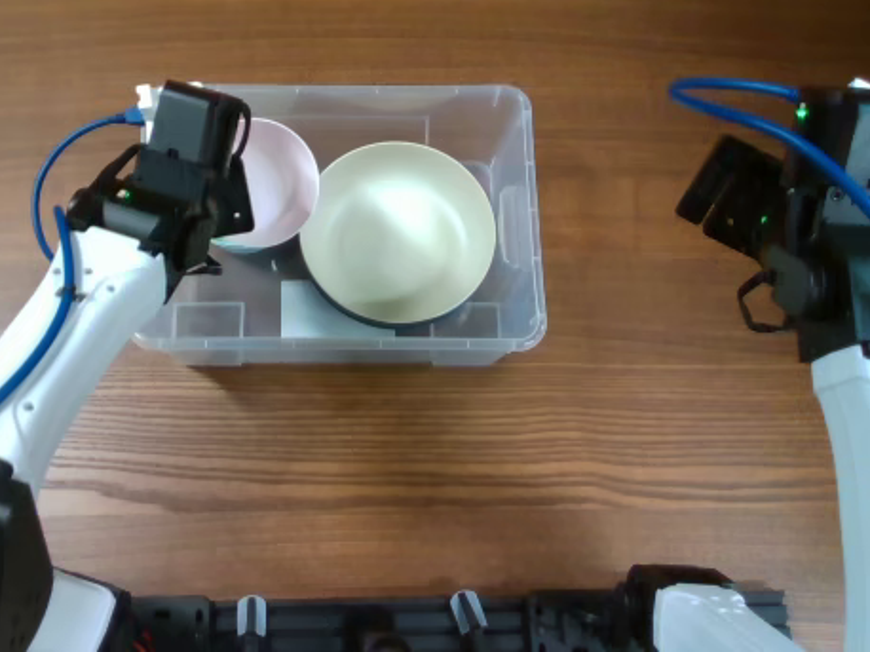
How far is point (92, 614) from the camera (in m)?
0.653
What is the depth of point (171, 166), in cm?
60.7
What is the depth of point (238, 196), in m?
0.737
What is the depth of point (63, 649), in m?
0.622
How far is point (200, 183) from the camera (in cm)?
60.6
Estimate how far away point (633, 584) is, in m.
0.717
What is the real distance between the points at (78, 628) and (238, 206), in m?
0.354
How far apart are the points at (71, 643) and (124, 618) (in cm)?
7.5
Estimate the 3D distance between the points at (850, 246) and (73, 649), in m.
0.571
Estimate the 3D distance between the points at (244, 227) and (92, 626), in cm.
33.9
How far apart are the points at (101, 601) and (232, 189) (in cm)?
34.6
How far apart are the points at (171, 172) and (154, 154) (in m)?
0.017
